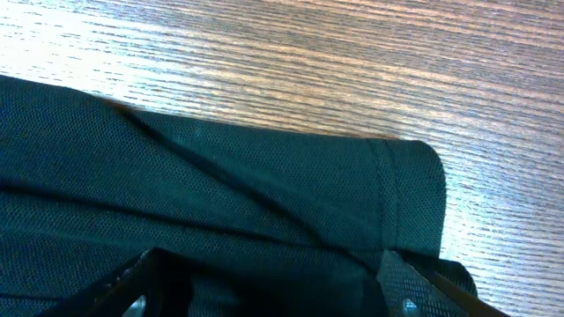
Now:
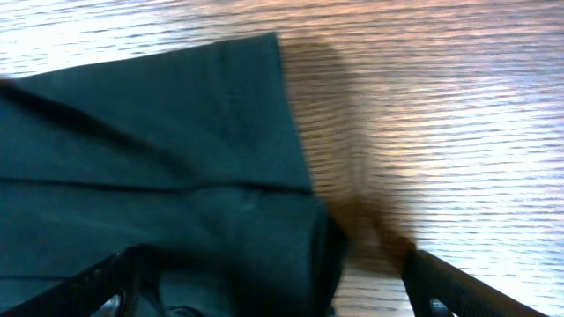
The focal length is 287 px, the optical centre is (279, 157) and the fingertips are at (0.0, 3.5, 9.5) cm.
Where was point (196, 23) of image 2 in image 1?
[334, 105]
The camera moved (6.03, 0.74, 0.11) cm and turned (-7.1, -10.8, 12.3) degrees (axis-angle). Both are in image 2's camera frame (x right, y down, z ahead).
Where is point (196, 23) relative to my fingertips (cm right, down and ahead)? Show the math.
Same point in image 1: (334, 105)
Lens distortion: small
Corrected for the turn = (334, 105) rotated by (7.1, 10.8, -12.3) degrees = (378, 46)
Parallax in x = 378 - 196 = 182 px
Pixels from centre = 378 - 279 = 99 px
Depth = (focal length · move right - pixels from centre · move ahead) / parallax = (287 · 6.03 - 99 · 0.11) / 182 = (1730.61 - 10.89) / 182 = 1719.72 / 182 = 9.4 cm
Right of the camera = (x - centre x) · depth / focal length = (196 - 279) · 9.4 / 287 = -2.7 cm
Down from the camera = (y - centre y) · depth / focal length = (23 - 157) · 9.4 / 287 = -4.4 cm
From the fingertips = (right, down, depth) - fingertips = (-2.7, -4.4, 9.4) - (0.0, 3.5, 9.5) = (-2.7, -7.9, -0.1) cm
Is that point where the fingertips would close? no
